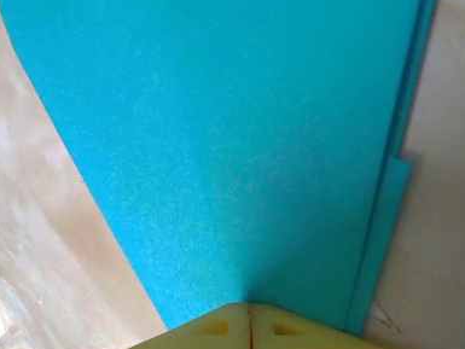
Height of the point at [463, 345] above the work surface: 0.00m
